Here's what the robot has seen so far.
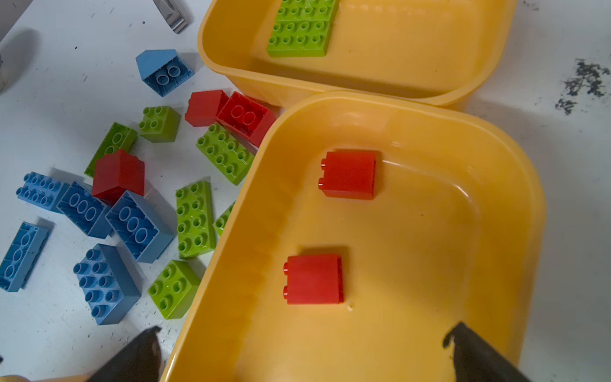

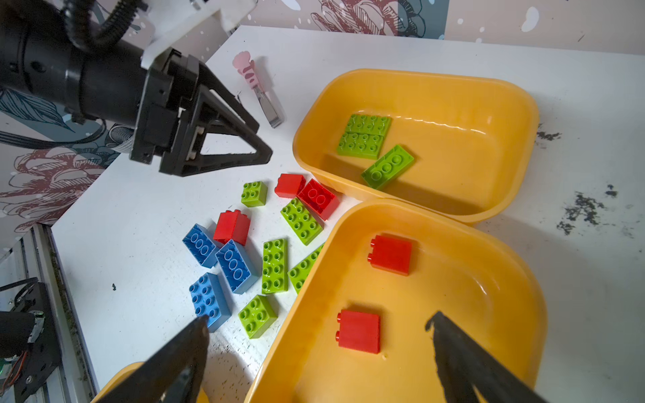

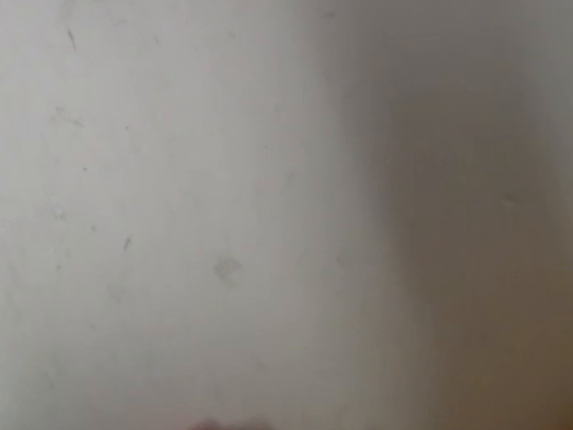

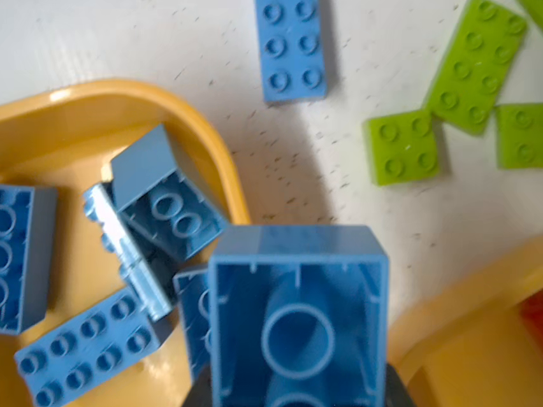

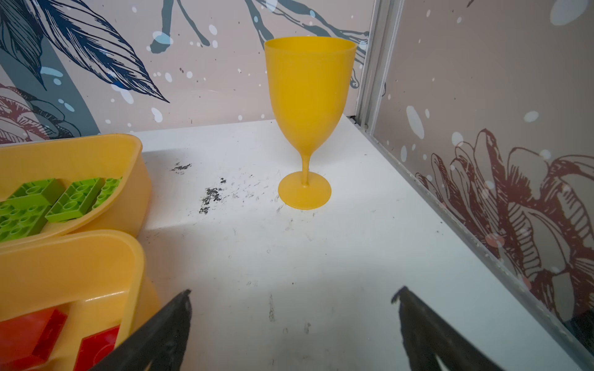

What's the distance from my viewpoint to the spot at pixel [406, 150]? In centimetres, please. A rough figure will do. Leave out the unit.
40
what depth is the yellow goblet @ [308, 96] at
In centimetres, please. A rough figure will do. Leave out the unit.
18
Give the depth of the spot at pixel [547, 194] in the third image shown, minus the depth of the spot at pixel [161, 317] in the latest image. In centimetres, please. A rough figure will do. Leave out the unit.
7
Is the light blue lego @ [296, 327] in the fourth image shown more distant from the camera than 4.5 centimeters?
yes
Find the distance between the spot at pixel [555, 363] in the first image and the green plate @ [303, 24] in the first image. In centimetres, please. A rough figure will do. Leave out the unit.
32
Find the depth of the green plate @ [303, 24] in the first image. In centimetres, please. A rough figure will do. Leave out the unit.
30
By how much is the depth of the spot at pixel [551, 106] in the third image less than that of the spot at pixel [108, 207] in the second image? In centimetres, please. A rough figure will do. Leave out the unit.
35
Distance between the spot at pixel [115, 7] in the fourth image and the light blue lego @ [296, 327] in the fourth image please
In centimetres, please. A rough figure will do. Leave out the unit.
21
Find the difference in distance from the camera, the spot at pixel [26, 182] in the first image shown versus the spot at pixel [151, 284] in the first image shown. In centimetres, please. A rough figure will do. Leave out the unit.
7
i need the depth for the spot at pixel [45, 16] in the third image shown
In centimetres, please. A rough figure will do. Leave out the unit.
9
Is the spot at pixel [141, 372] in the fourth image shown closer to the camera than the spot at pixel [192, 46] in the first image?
yes
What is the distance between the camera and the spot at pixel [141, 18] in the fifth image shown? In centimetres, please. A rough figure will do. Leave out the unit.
35
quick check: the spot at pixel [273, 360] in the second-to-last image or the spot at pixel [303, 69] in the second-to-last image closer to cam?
spot at pixel [273, 360] in the second-to-last image
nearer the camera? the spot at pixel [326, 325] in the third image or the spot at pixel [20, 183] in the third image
spot at pixel [20, 183] in the third image
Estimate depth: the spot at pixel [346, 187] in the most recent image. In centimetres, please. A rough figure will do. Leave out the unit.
30
